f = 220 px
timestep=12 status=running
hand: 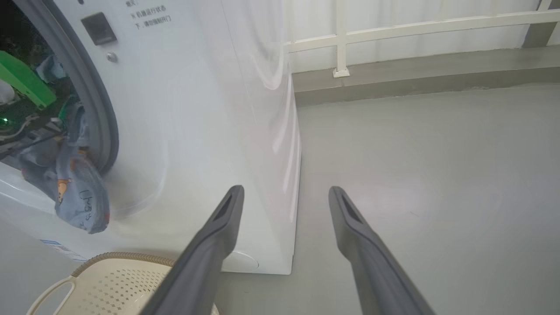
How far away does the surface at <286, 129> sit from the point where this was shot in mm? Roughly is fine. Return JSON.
{"answer_mm": 464}
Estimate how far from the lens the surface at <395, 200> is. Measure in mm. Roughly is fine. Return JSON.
{"answer_mm": 541}
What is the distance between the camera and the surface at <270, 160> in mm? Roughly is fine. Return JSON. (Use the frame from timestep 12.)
{"answer_mm": 313}
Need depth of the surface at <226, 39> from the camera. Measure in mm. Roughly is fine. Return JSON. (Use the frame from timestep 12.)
{"answer_mm": 185}
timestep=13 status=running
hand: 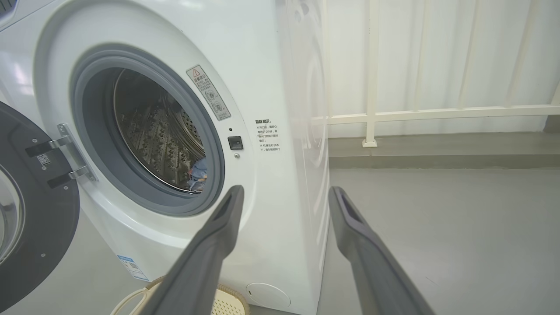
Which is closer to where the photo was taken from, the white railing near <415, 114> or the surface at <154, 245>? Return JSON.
{"answer": "surface at <154, 245>"}
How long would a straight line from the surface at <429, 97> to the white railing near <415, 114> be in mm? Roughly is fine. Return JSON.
{"answer_mm": 123}
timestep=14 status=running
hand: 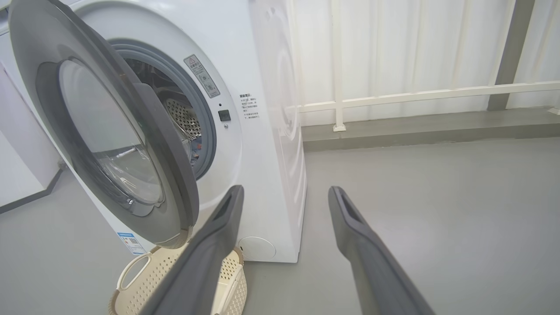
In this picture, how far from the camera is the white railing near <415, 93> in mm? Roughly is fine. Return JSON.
{"answer_mm": 1164}
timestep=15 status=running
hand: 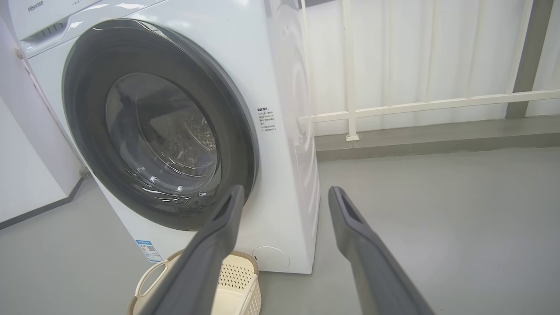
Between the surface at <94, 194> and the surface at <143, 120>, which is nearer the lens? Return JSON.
{"answer": "surface at <143, 120>"}
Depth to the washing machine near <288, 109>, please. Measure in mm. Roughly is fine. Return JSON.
{"answer_mm": 442}
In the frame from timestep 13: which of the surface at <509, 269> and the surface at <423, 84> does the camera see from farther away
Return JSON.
{"answer": "surface at <423, 84>"}
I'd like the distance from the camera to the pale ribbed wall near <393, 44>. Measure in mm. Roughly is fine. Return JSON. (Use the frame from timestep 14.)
{"answer_mm": 1128}
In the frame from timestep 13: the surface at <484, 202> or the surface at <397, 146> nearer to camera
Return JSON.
{"answer": "surface at <484, 202>"}
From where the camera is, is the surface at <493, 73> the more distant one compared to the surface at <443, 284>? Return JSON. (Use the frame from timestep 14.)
{"answer": true}
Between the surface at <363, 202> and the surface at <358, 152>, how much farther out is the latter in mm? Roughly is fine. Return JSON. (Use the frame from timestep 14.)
{"answer_mm": 365}
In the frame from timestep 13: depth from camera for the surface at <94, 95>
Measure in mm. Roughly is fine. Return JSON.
{"answer_mm": 406}
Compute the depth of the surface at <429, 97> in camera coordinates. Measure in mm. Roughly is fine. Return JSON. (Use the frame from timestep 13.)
{"answer_mm": 1068}
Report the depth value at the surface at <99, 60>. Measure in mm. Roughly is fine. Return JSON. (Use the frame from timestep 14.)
{"answer_mm": 236}
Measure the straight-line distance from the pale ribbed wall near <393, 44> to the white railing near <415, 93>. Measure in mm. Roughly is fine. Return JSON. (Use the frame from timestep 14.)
{"answer_mm": 292}
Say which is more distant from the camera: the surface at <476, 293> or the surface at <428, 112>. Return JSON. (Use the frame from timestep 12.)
{"answer": "surface at <428, 112>"}
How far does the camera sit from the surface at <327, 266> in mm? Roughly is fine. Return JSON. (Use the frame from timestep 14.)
{"answer_mm": 619}
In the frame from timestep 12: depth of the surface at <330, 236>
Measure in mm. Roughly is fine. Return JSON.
{"answer_mm": 504}
